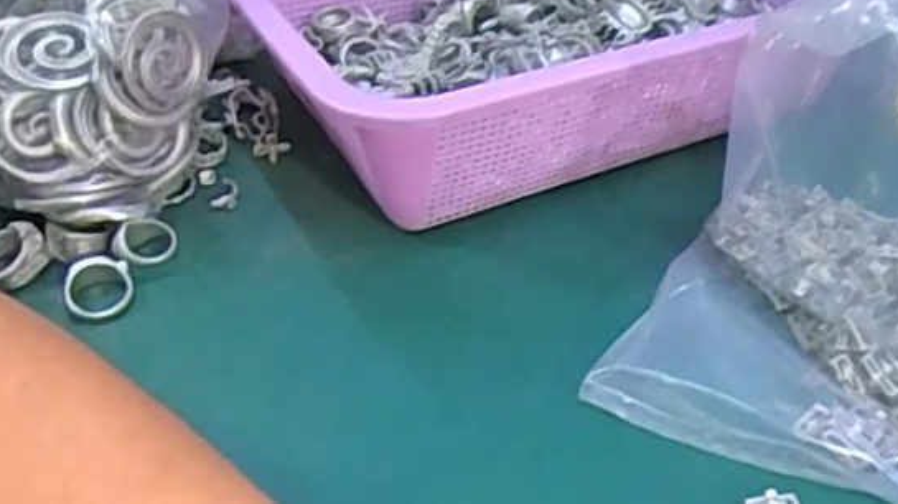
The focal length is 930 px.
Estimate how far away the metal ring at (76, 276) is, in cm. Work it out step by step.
Edges: (62, 288), (134, 288)
Physical size ≈ 2.6 cm
Size in the image = 134 - 62 = 72 px
Depth = focal length * physical size / size in the image = 930 * 2.6 / 72 = 33.6 cm
